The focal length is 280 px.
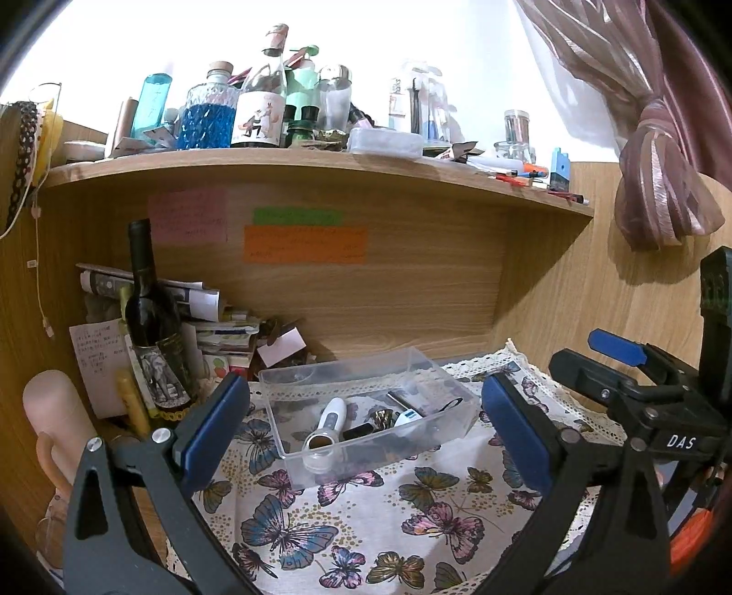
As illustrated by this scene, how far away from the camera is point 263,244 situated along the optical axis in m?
0.43

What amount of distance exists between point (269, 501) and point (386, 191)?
48.1cm

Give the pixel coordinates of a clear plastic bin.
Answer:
(451,424)

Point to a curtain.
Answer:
(659,183)

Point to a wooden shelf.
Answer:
[320,172]

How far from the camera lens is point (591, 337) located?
18.3cm

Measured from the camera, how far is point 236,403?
92 mm

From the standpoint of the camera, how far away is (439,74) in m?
0.38

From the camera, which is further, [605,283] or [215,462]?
[605,283]

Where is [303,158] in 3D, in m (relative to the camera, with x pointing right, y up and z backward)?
(-0.053, 0.115, -0.213)

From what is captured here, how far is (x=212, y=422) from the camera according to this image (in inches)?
2.93

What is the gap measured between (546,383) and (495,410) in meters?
0.46

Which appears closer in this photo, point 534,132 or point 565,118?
point 565,118

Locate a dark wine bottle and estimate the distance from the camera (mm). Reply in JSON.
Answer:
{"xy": [153, 321], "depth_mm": 243}

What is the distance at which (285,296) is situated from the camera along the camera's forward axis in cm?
46.7

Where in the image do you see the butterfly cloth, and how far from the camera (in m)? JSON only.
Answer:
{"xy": [366, 527], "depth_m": 0.219}

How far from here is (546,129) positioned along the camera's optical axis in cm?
43.6

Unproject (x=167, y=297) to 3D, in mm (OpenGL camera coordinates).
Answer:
(-229, -2, -267)

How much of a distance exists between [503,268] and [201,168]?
587 mm

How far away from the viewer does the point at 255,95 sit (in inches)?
8.13

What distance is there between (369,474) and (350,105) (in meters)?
0.48

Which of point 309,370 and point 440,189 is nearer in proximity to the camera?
point 440,189
